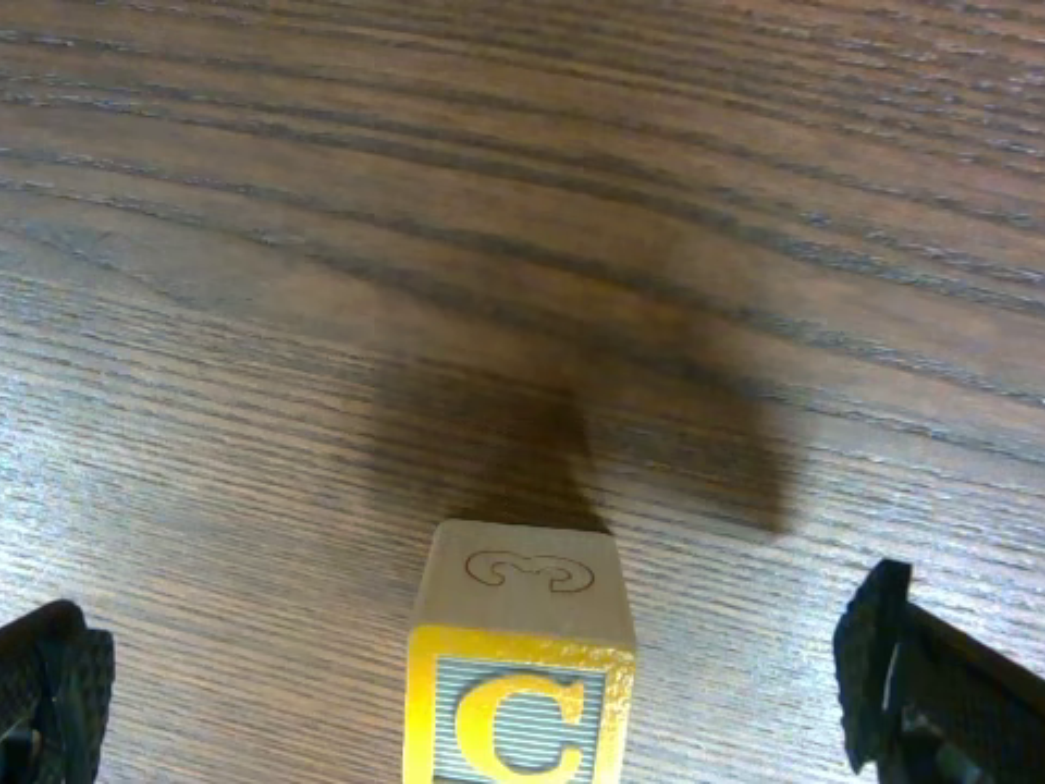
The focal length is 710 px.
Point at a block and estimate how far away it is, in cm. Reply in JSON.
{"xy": [523, 643], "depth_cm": 9.1}
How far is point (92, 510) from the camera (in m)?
0.13
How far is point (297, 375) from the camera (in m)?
0.12
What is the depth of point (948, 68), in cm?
9.1
